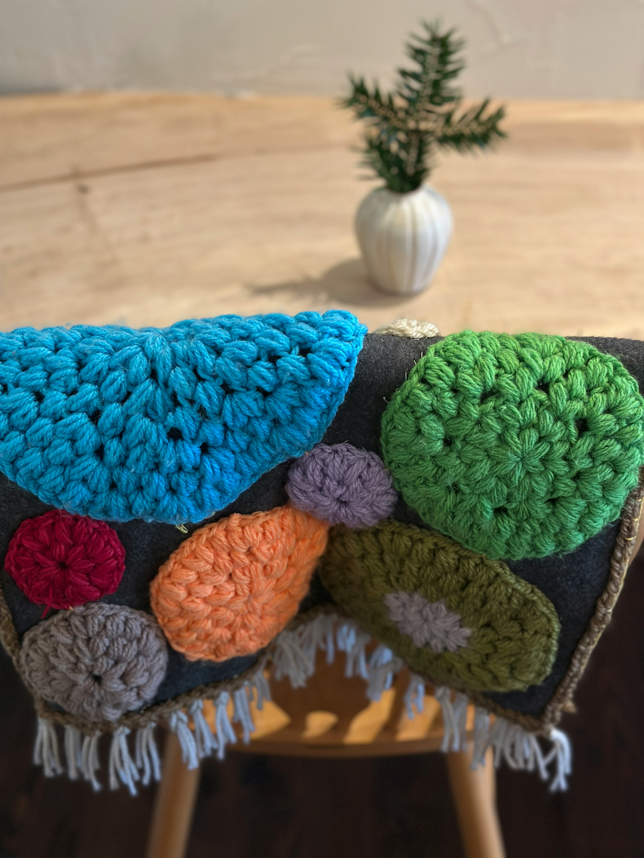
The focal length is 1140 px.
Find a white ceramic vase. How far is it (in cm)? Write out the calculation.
Pixel: (403, 237)
Edges: (395, 292), (410, 191)
Span in the image = √((410 − 395)² + (292 − 191)²) = 102 px
Actual span ≈ 9.3 cm
Distance = focal length × actual span ÷ span in the image = 1140 × 9.3 ÷ 102 = 103.9 cm
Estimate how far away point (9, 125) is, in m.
1.276
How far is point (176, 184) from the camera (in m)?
1.201
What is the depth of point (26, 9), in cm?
132.8
